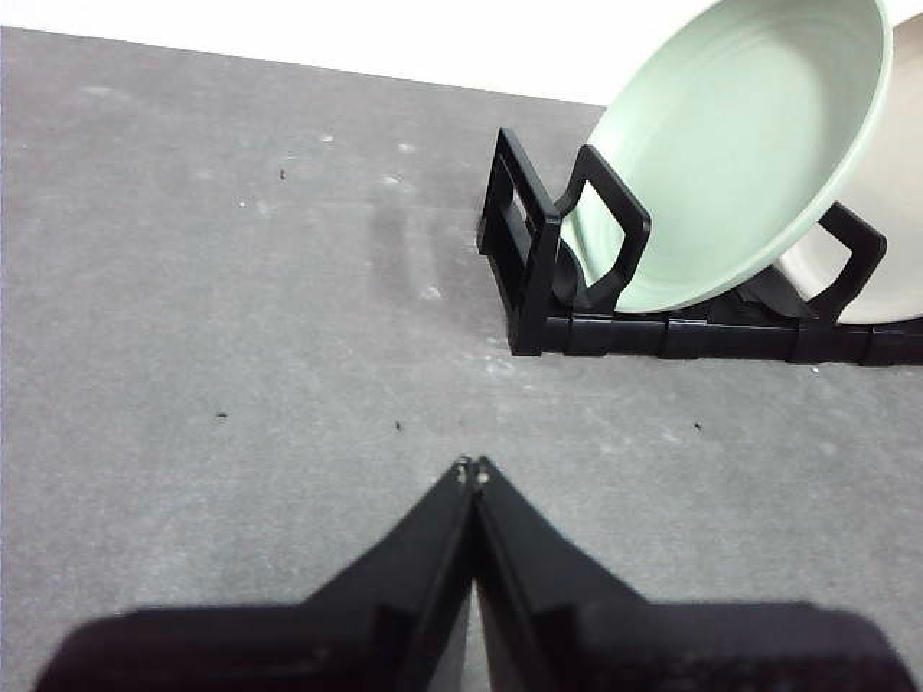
> What's the image-vertical offset of the pale green plate @ (736, 136) from the gripper's line in the wrist camera?
a: 5.4 cm up
b: 5.4 cm down
a
> remaining TCP advance to the pale green plate @ (736, 136)?
a: 3.1 cm
b: 13.0 cm
c: 26.5 cm
d: 6.4 cm
c
> My fingers vs the pale green plate @ (736, 136): how far apart, left to right?
a: 14.5 cm left
b: 14.5 cm right
b
